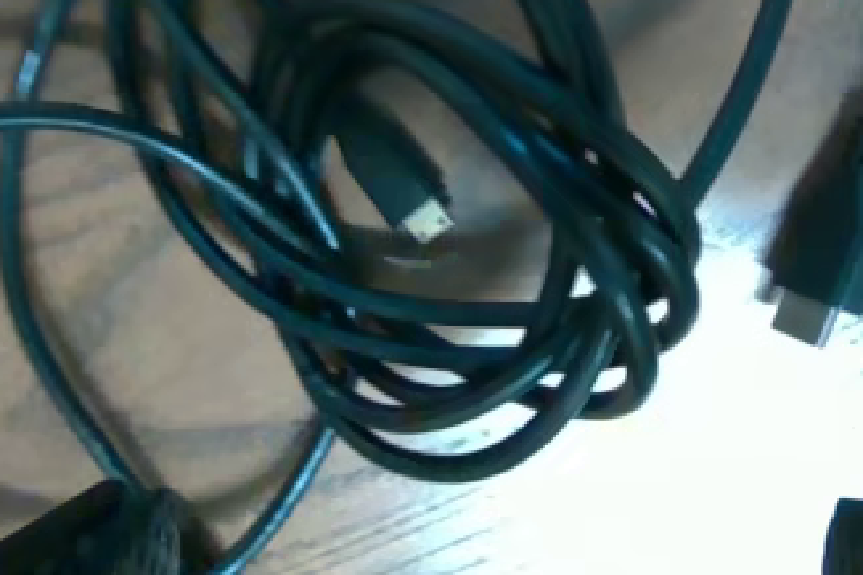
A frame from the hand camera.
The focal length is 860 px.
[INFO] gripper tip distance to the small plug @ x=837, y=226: 0.12 meters
